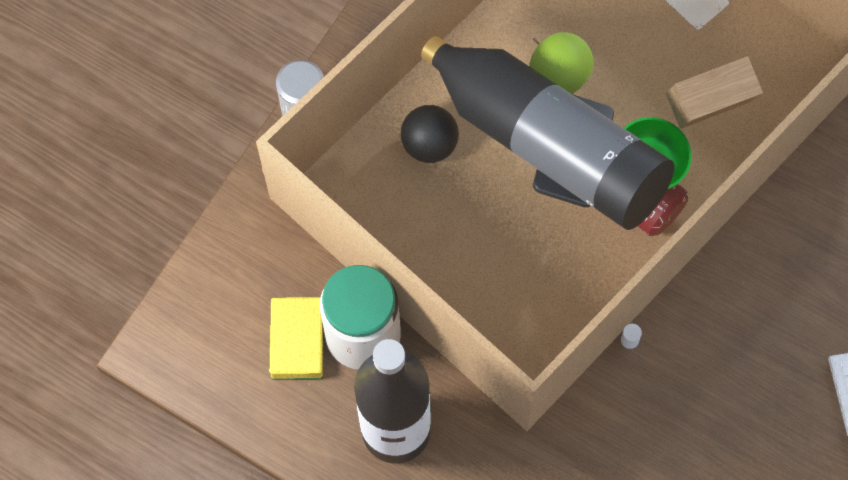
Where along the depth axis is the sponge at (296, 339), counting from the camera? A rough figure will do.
2.1 m
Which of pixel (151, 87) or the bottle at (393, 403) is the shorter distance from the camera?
The bottle at (393, 403)
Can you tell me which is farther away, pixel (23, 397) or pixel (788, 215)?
Pixel (23, 397)
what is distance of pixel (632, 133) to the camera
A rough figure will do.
2.1 m
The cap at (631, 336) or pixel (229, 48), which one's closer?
The cap at (631, 336)
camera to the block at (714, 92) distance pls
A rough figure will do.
2.0 m
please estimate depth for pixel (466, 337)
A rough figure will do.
2.0 m
